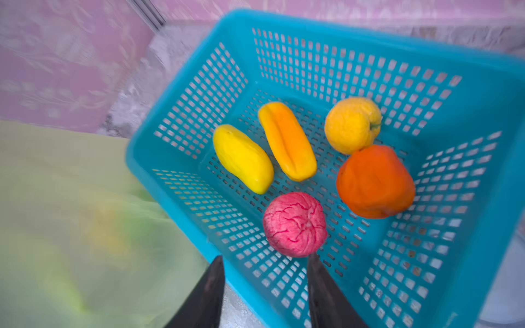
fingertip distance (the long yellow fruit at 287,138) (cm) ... 17.1
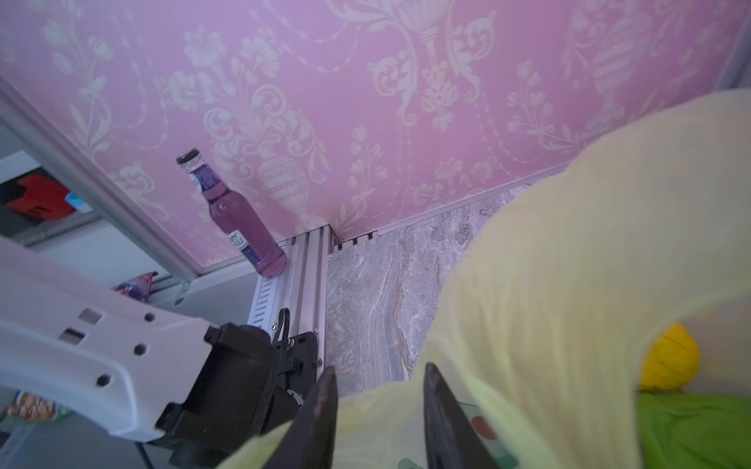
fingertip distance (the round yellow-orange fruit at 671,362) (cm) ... 22.0
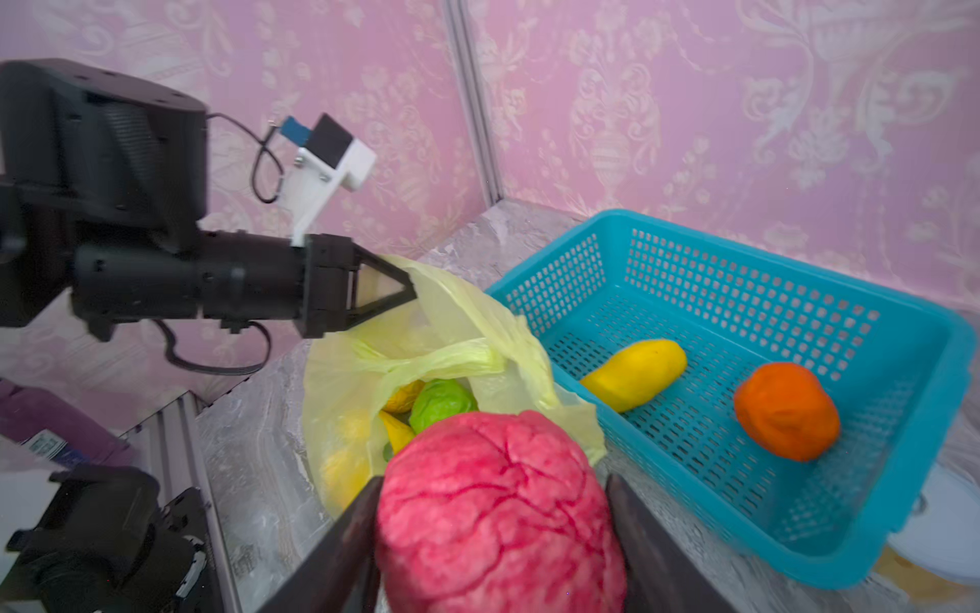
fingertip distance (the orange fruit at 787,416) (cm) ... 30.5
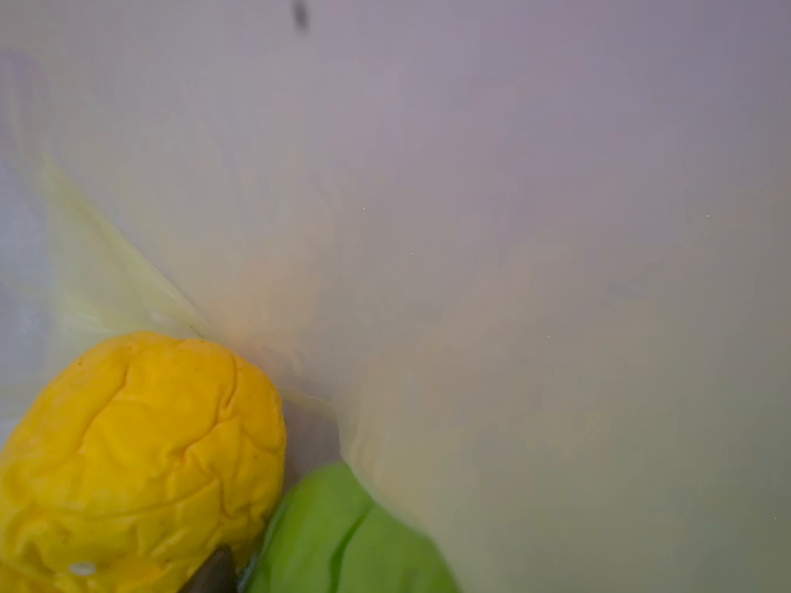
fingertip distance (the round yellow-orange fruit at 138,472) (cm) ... 5.5
